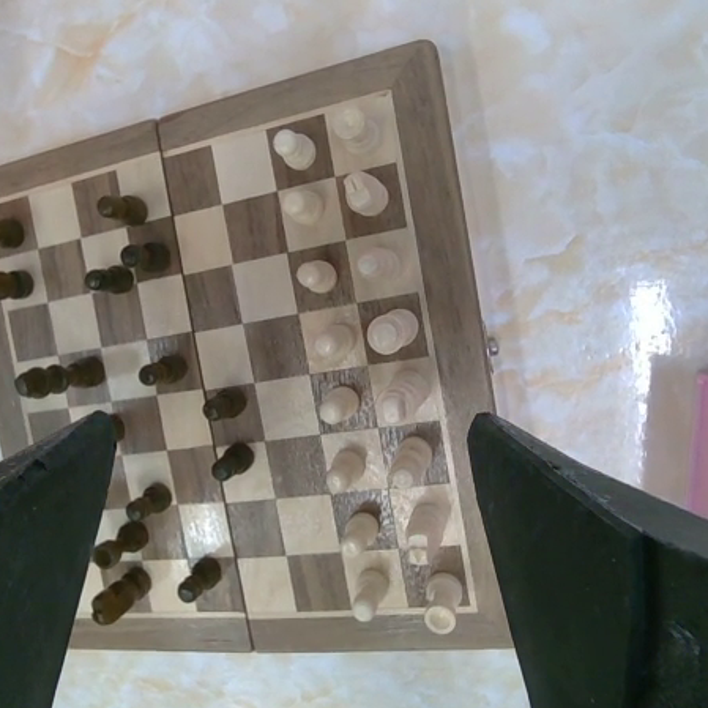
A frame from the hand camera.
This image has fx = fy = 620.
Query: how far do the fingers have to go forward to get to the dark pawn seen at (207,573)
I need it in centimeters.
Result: 3.6 cm.
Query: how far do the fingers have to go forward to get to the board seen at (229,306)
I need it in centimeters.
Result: 13.8 cm.
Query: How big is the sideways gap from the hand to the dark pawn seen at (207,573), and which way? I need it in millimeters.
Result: Left: 49 mm.
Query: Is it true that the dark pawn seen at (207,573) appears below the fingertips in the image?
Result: Yes.
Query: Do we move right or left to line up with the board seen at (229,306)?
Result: Left.
